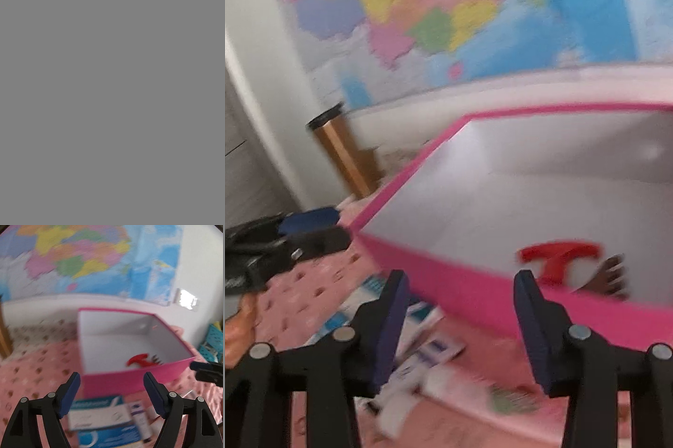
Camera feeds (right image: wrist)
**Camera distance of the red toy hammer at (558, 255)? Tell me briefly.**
About 261 mm from the camera.

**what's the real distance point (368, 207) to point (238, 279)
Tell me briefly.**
Best guess: 173 mm.

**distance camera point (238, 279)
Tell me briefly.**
Approximately 137 mm.

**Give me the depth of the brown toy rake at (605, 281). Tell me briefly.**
Depth: 224 mm.

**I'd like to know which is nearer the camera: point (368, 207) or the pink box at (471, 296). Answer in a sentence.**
Pretty sure it's the pink box at (471, 296).

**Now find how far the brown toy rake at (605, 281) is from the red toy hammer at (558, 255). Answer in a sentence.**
It comes to 53 mm.

